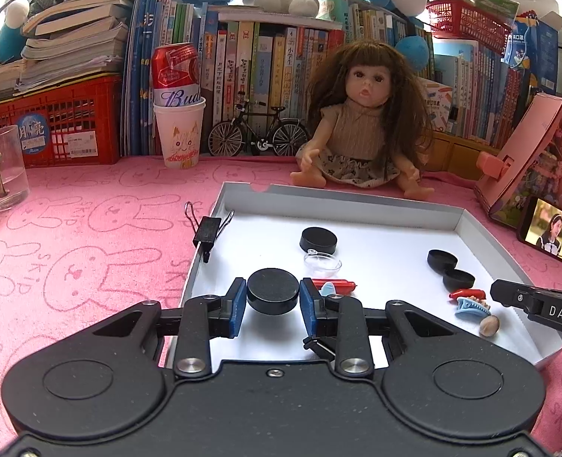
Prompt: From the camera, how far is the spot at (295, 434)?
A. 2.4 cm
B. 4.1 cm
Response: B

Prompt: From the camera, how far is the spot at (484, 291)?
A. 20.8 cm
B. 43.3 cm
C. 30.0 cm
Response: A

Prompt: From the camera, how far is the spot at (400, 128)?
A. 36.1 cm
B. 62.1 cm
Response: A

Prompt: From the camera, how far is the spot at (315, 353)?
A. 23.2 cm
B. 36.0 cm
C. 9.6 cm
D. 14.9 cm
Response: D

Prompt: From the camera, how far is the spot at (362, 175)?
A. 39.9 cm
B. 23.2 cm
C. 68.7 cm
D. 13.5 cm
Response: A

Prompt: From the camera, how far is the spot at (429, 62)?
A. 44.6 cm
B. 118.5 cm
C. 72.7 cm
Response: A

